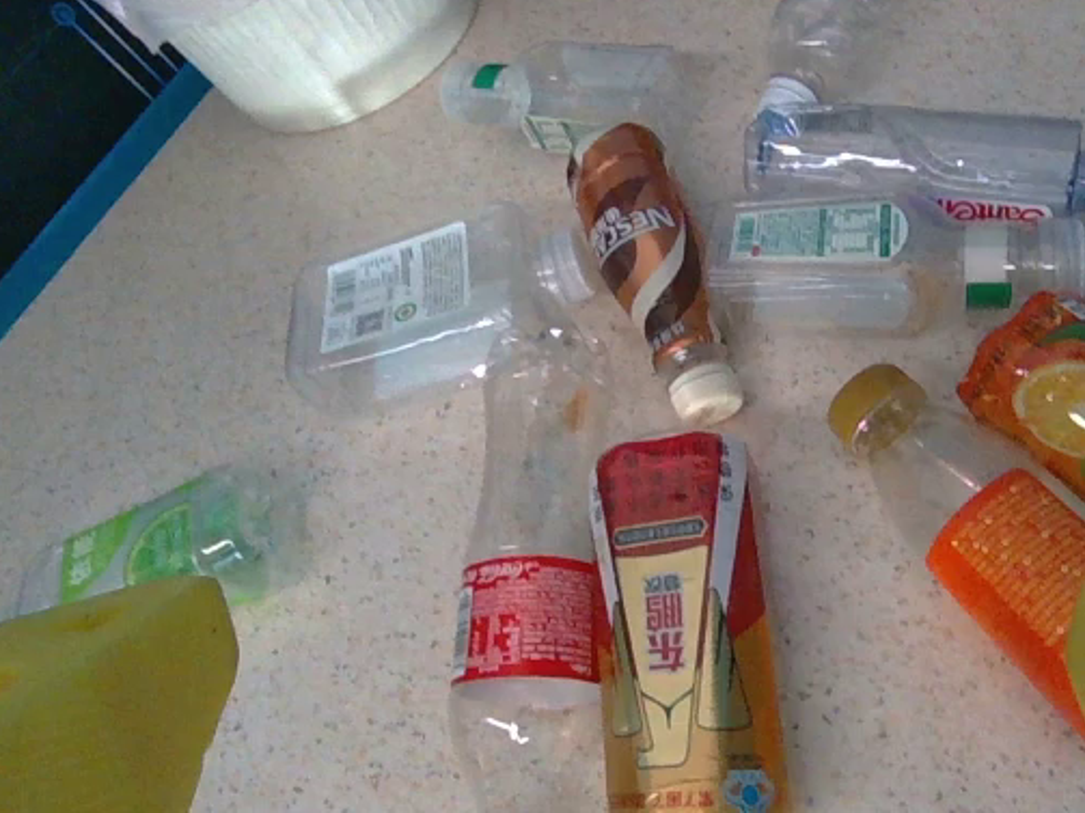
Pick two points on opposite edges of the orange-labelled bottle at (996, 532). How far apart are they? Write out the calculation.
Real span ≈ 4.9 cm
Opposite edges: (943, 583), (1045, 488)
Apparent span = √((1045 − 943)² + (583 − 488)²) = 139 px
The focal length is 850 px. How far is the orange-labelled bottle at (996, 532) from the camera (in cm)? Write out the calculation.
Distance from the camera = focal length × real span ÷ apparent span = 850 × 4.9 ÷ 139 = 30.0 cm
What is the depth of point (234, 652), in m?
0.096
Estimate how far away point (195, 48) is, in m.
0.522
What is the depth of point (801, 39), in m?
0.466
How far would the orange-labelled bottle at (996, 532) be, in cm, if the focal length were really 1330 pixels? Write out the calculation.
Distance from the camera = focal length × real span ÷ apparent span = 1330 × 4.9 ÷ 139 = 46.9 cm
